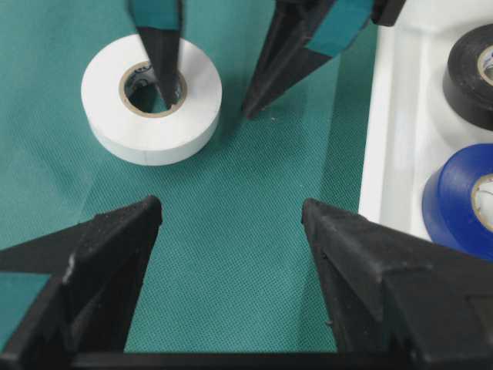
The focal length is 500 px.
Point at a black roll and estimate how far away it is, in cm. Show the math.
Location: (467, 80)
Endpoints: (467, 32), (467, 120)
Size in the image = 120 - 32 = 88 px
Real size ≈ 5.6 cm
Distance from the camera = focal length · real size / size in the image = 500 · 5.6 / 88 = 31.8 cm
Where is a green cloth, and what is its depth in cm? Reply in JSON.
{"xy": [232, 281], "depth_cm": 25.6}
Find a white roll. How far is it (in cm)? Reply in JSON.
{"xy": [148, 139], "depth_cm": 26.3}
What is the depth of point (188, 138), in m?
0.266
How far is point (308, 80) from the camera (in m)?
0.311
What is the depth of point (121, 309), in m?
0.123
